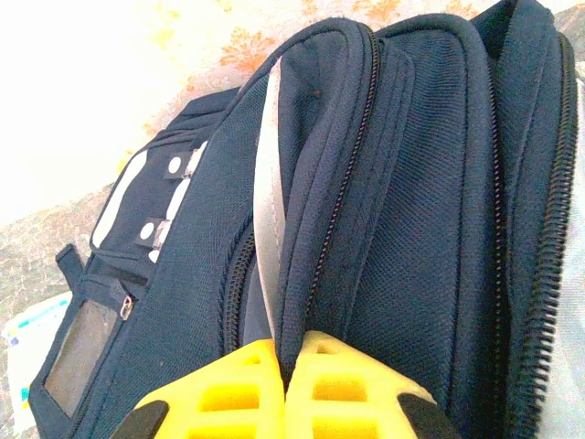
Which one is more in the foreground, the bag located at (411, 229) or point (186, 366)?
Going with the bag located at (411, 229).
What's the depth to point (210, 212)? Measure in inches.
The camera is 6.0 inches from point (210, 212).
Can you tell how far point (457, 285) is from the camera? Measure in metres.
Around 0.089 metres.
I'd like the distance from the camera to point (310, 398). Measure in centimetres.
6.2 centimetres from the camera.
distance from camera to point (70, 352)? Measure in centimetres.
Its depth is about 30.8 centimetres.
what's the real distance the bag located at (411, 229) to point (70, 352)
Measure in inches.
Close to 12.8 inches.
